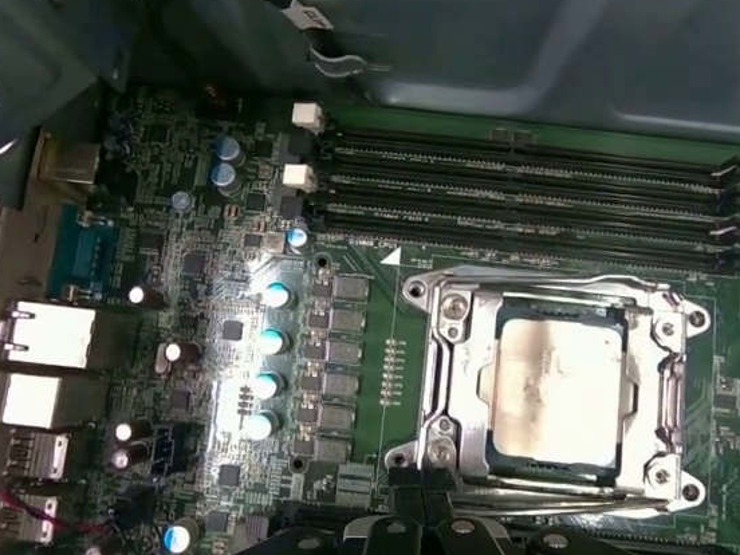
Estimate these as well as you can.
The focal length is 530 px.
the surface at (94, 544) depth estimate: 16cm
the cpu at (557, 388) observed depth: 16cm
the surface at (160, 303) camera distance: 18cm
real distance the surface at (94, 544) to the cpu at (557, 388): 15cm
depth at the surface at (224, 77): 18cm
